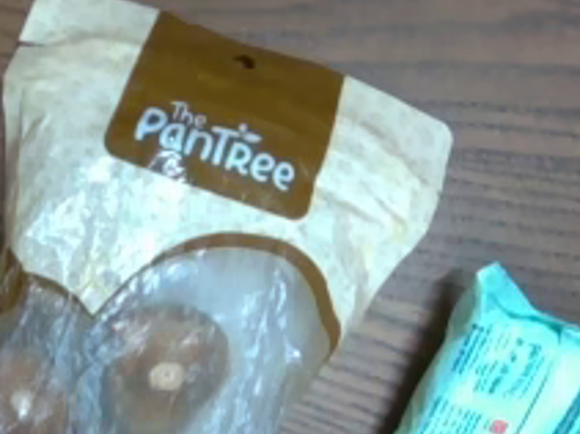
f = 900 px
> Is pixel 235,141 more than 130 millimeters from where the picture was taken?
yes
> quick q: pixel 279,270 under 200 millimeters from the cam?
no
> checking depth order, pixel 254,432 or pixel 317,416 nearer the camera?
pixel 254,432
> Which is nearer to us in this shot, pixel 53,144 or pixel 498,97?
pixel 53,144
> How far does the camera sit from pixel 138,320?
around 278 millimeters
> Pixel 317,416 to pixel 138,320, how far?
around 79 millimeters
